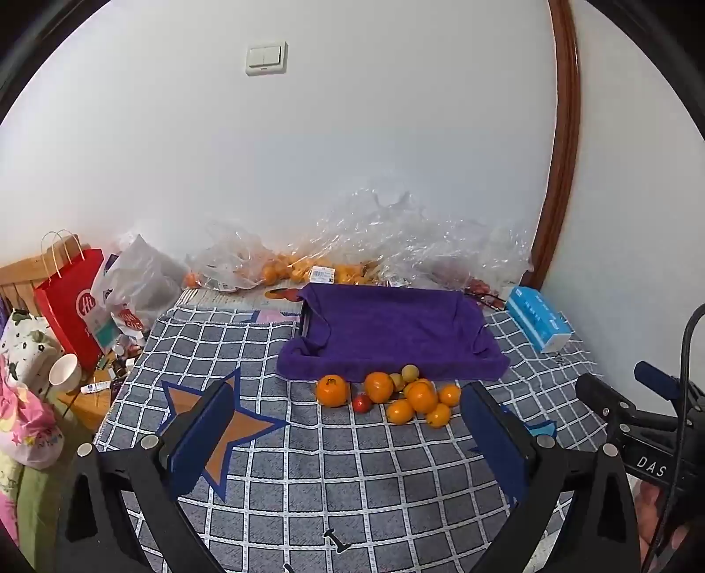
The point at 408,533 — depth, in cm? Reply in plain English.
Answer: The depth of the point at 408,533 is 20.2 cm.
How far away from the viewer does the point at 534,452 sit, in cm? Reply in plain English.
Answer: The camera is separated from the point at 534,452 by 5.9 cm.
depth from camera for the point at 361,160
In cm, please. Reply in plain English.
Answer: The range from the camera to the point at 361,160 is 54.1 cm.
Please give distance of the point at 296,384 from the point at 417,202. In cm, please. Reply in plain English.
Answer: Taking depth into account, the point at 296,384 and the point at 417,202 are 49.3 cm apart.
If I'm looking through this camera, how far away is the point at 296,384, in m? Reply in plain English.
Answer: The camera sees the point at 296,384 at a depth of 0.365 m.
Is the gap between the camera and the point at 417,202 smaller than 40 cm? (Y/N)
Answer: N
